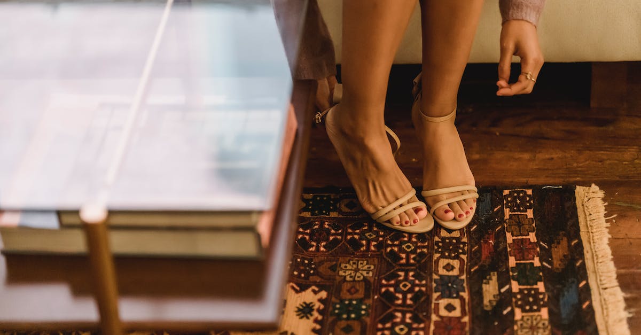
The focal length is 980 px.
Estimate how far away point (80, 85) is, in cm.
108.4
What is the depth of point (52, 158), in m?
0.988
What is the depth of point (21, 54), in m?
1.142
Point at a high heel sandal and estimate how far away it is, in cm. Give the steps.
Position in the image: (443, 190)
Edges: (419, 73), (459, 228)
Size in pixels = √((459 - 419)² + (228 - 73)²) = 160 px
True size ≈ 21.0 cm
Distance from the camera = focal length × true size / size in pixels = 980 × 21.0 / 160 = 128.6 cm
